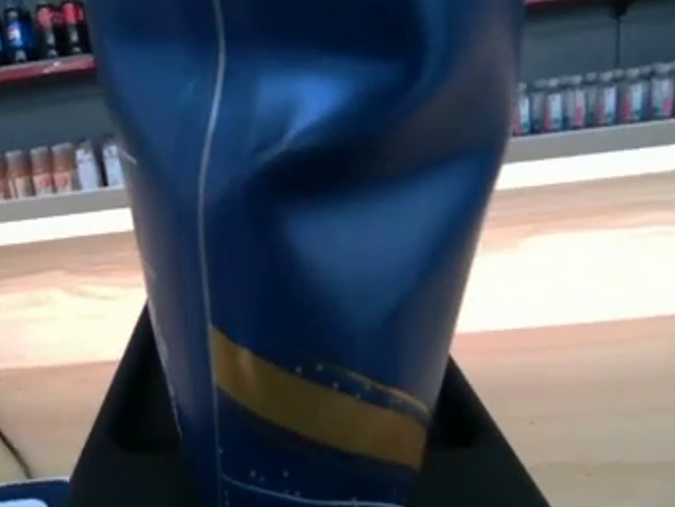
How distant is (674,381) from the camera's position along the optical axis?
537 mm

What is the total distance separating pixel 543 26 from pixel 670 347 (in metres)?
1.512

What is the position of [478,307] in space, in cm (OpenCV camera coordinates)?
(12.6, 5.1, 62.3)

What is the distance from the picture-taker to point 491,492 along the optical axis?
7.5 cm

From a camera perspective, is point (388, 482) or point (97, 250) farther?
point (97, 250)

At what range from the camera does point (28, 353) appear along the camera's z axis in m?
0.633

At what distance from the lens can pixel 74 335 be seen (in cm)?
63.0

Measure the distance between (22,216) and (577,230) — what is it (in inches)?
18.88

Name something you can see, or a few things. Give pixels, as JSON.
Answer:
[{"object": "lotion tube", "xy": [309, 222]}]

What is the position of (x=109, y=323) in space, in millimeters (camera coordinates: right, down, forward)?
(-231, 72, 627)

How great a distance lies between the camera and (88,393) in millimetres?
571

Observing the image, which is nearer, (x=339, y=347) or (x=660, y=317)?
(x=339, y=347)

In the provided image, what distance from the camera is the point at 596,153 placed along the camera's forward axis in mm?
511

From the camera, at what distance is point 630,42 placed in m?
1.950

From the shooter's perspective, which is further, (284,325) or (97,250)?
(97,250)

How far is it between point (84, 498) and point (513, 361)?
54.3 centimetres

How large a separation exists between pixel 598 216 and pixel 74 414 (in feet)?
1.601

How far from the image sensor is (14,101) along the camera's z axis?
5.899ft
